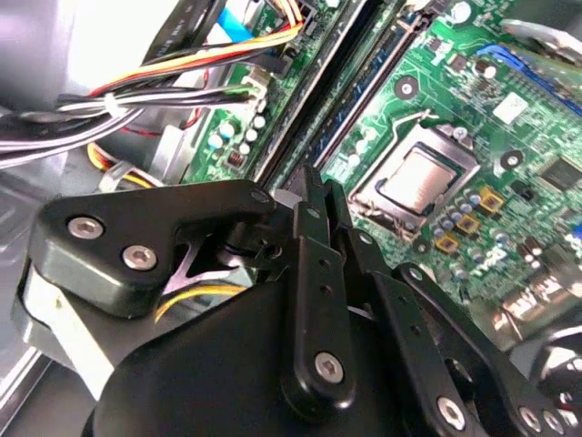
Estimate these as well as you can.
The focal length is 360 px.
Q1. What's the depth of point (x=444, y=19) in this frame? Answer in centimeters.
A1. That's 16.4 cm.

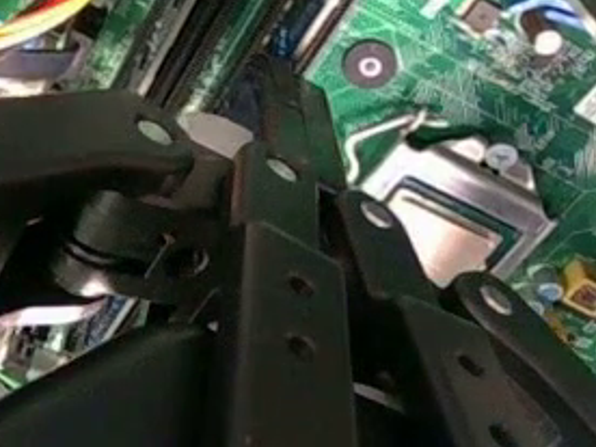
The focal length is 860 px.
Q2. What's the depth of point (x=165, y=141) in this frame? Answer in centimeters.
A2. That's 12.0 cm.

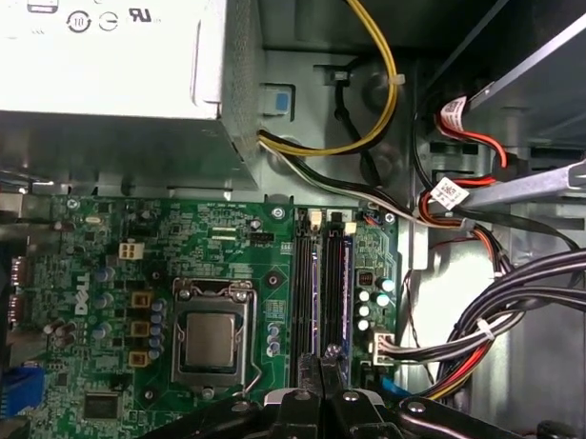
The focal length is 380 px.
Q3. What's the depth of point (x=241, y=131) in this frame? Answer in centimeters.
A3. That's 15.2 cm.

